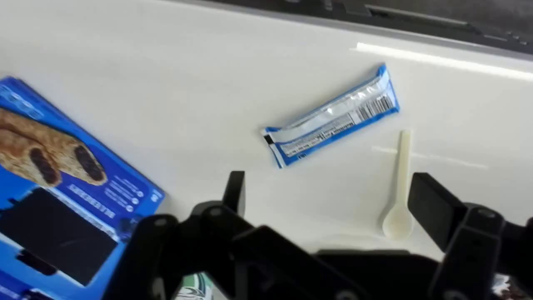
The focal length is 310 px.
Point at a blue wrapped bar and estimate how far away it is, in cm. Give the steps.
Location: (333, 118)
Opposite edges: (271, 150), (393, 86)
Apparent size = sqrt((393 - 271)^2 + (150 - 86)^2) = 138 px
Physical size: about 13.4 cm
Distance = focal length * physical size / apparent size = 310 * 13.4 / 138 = 30.1 cm
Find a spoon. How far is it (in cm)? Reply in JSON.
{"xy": [398, 223], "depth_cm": 37.4}
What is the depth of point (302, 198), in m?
0.364
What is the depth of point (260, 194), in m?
0.366
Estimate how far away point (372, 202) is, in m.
0.361
